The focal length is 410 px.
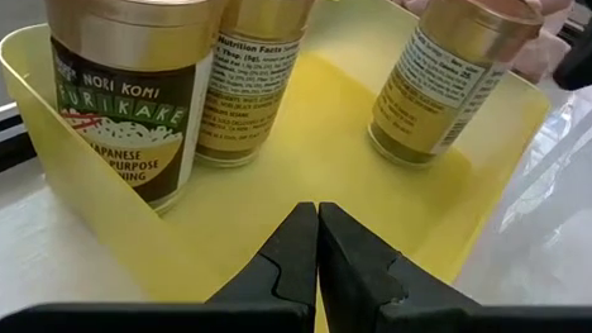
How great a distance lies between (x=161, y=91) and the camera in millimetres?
136

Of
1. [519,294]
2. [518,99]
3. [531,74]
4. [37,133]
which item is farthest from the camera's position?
[531,74]

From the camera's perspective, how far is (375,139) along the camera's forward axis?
0.931 ft

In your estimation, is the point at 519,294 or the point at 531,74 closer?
the point at 519,294

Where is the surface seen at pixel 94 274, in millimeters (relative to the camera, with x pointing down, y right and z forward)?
(45, -84, 169)

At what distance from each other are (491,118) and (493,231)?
76mm

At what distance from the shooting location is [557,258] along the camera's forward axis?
26.5 centimetres

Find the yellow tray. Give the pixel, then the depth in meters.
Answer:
[256, 212], 0.216 meters

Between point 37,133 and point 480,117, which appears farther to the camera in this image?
point 480,117

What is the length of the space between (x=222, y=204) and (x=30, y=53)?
4.27 inches

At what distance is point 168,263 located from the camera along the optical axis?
0.132 metres

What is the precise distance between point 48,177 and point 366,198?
168 millimetres

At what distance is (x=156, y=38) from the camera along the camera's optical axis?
12.2 cm

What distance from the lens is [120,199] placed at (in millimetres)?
129

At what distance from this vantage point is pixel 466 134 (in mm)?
299

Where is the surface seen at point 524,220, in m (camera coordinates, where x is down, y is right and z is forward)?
(0.036, 0.153, 0.281)

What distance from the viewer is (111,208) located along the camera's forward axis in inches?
5.56
